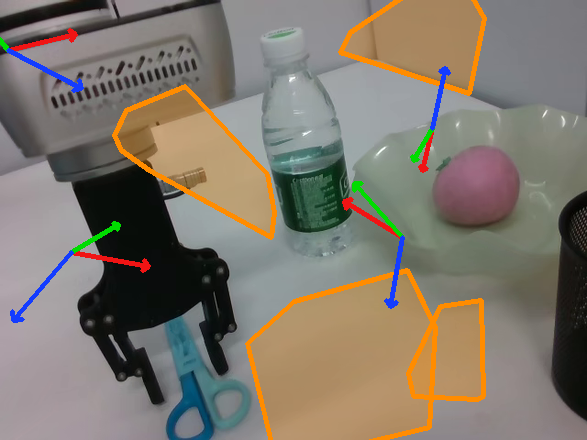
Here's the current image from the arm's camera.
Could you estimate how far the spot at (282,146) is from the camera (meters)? approximately 0.408 metres
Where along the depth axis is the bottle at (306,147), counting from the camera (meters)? approximately 0.406 metres
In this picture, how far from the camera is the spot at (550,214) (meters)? approximately 0.444 metres
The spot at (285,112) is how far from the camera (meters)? approximately 0.400 metres
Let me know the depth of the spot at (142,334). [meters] approximately 0.421 metres
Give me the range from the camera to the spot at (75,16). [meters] approximately 0.236 metres
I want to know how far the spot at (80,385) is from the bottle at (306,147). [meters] approximately 0.230 metres
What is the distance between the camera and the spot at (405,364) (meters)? approximately 0.347 metres
